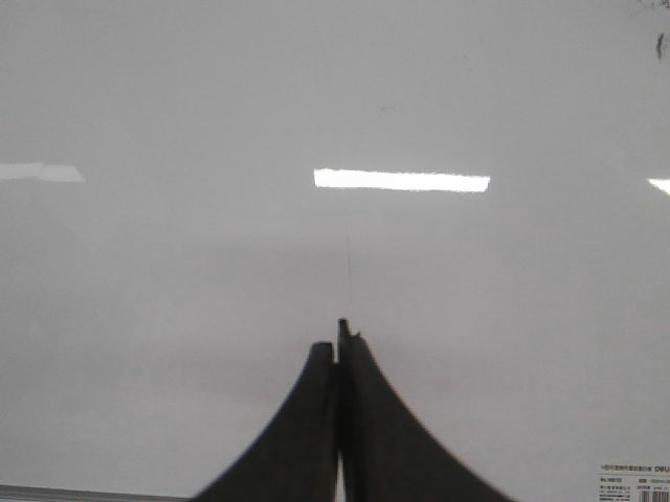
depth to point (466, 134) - 0.308 m
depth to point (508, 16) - 0.302 m
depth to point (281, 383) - 0.326 m
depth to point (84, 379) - 0.333 m
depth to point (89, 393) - 0.334 m
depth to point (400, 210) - 0.313 m
